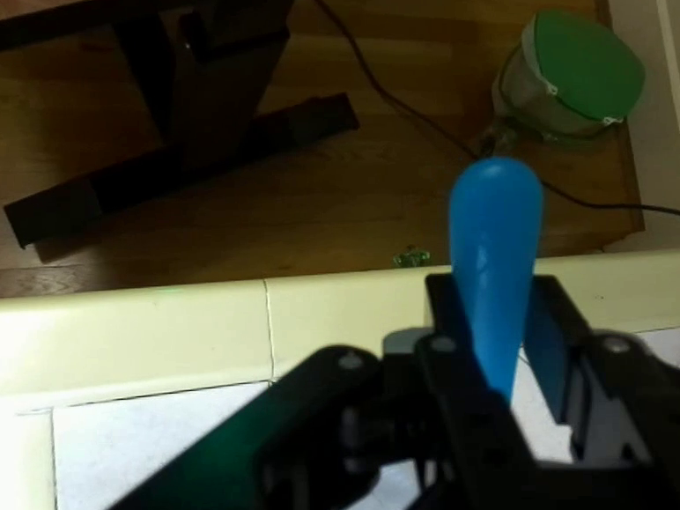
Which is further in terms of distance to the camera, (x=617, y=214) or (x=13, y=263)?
(x=617, y=214)

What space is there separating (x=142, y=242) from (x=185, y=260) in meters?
0.084

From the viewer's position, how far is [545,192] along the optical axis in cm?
145.3

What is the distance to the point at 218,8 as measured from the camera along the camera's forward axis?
568mm

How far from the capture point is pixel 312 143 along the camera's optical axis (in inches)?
48.21

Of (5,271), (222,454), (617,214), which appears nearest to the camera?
(222,454)

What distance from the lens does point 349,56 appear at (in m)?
1.379

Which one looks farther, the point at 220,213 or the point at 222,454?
the point at 220,213

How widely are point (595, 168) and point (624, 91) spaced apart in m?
0.263

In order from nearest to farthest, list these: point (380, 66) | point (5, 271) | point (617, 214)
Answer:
point (5, 271)
point (380, 66)
point (617, 214)

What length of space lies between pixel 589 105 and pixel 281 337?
1.081 meters

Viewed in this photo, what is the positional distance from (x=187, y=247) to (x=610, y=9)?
3.732 feet

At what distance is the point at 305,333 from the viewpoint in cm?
36.4

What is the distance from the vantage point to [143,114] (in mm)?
1263

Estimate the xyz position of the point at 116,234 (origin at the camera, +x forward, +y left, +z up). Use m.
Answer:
(1.218, 0.412, 0.038)

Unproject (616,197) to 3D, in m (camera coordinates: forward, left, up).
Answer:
(1.501, -0.655, 0.136)

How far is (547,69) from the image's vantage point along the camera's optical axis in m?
1.228

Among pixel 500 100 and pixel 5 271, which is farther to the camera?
pixel 500 100

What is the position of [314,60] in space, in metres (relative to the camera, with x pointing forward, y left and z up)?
(1.359, 0.052, 0.409)

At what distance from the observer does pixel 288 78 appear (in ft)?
4.395

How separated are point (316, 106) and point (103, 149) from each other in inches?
16.06

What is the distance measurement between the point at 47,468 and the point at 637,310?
0.366 metres

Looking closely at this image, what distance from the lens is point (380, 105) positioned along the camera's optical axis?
138.5cm
